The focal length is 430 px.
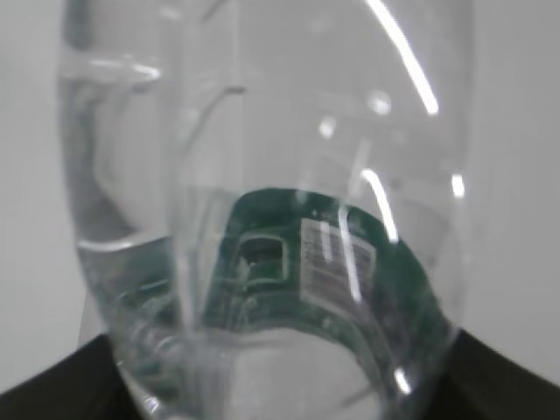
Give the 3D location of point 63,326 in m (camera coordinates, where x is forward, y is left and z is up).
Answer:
(0.402, 0.203, -0.123)

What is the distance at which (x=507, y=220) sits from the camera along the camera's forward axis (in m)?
0.293

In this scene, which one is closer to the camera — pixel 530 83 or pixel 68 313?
pixel 530 83

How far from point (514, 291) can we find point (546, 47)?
6.53 inches

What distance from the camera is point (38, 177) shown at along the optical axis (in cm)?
35.7

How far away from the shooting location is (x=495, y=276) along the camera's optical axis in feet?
0.963

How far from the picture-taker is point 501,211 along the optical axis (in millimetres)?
295

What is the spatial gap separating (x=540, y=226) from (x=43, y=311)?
38.9 cm

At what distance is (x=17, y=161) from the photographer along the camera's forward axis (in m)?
0.327

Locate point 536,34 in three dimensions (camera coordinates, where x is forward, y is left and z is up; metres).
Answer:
(0.293, -0.173, 0.108)

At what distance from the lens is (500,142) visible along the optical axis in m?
0.298

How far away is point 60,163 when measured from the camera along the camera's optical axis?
38.6cm

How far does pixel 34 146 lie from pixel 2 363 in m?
0.165

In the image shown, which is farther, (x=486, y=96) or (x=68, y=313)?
(x=68, y=313)

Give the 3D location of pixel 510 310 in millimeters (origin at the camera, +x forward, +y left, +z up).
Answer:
(287, -152, -77)

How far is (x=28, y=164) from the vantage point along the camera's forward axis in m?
0.341

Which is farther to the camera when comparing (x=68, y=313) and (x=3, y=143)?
(x=68, y=313)

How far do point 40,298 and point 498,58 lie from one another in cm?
40.2

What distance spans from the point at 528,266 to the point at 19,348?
0.374 m

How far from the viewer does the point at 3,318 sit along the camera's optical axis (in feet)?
1.024
